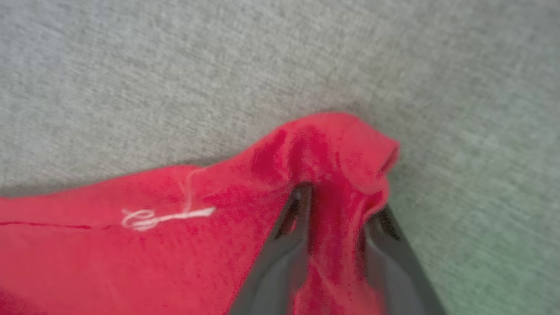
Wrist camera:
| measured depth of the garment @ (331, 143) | 82 millimeters |
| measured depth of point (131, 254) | 107 millimeters |
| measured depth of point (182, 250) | 103 millimeters |
